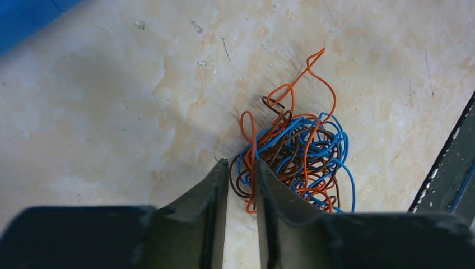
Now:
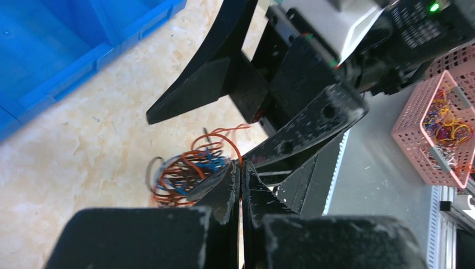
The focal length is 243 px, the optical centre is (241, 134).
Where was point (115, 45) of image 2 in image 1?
out of view
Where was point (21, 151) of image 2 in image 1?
[57, 71]
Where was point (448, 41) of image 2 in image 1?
moved
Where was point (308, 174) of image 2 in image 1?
[465, 171]
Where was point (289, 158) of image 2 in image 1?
moved
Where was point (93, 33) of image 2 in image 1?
out of view
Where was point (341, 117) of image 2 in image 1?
moved
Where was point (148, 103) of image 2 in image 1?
[285, 10]
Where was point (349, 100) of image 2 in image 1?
moved
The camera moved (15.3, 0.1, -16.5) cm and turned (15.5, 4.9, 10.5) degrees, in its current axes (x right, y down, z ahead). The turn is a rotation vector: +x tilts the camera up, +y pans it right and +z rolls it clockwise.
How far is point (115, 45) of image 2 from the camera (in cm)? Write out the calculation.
Same point in image 1: out of view, so can't triangulate
Estimated depth ≈ 32.9 cm
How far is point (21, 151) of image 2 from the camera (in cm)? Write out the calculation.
Same point in image 1: (57, 71)
Lens distortion: small
Corrected for the turn = (57, 71) rotated by (-15.5, -4.9, -10.5) degrees = (22, 174)
Parallax in y = 174 − 151 = 23 px
Pixels from centre = 174 − 134 = 40 px
Depth = (focal length × move down − pixels from centre × move ahead) ÷ parallax = (243 × 0.1 − 40 × (-16.5)) ÷ 23 = (24.3 − (-660)) ÷ 23 = 684.3 ÷ 23 = 29.8 cm
